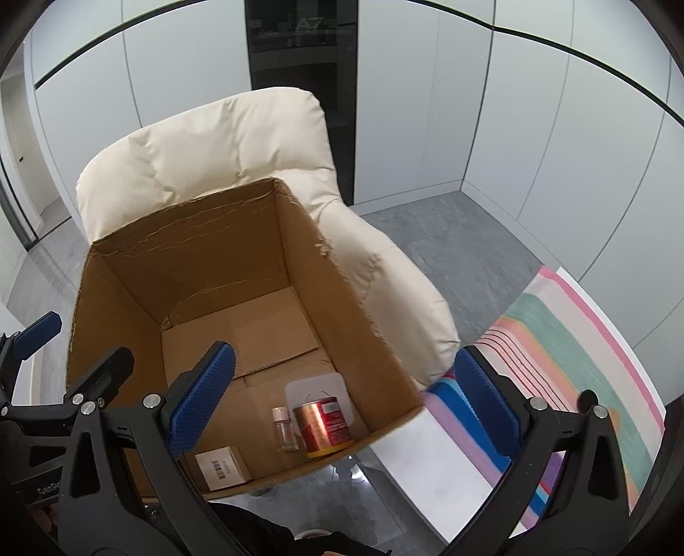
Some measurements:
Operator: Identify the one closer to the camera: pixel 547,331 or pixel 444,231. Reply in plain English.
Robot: Pixel 547,331.
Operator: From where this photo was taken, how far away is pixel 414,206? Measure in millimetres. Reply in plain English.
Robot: That's 1341 millimetres.
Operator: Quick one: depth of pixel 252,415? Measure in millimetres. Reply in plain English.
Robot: Pixel 252,415 sits about 312 millimetres away.
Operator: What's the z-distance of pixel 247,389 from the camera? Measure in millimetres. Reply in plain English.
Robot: The depth is 337 millimetres.
